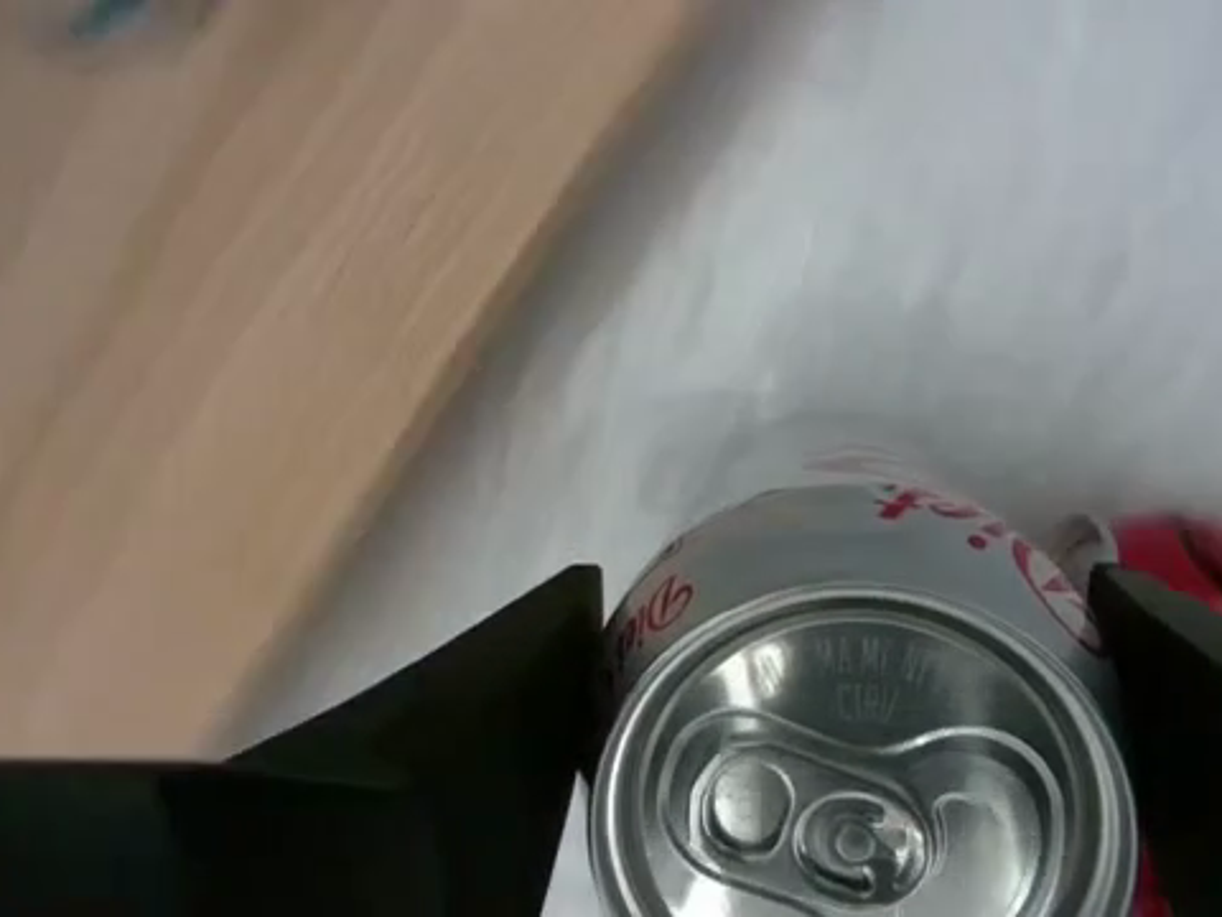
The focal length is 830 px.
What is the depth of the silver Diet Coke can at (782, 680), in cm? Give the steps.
Physical span: about 5.1 cm
Edges: (604, 680), (1111, 680)
Span in the image = 1111 - 604 = 507 px
Depth = focal length * physical span / span in the image = 830 * 5.1 / 507 = 8.3 cm
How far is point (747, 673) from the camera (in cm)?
8.0
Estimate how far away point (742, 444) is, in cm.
19.8
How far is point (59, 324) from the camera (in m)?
0.163
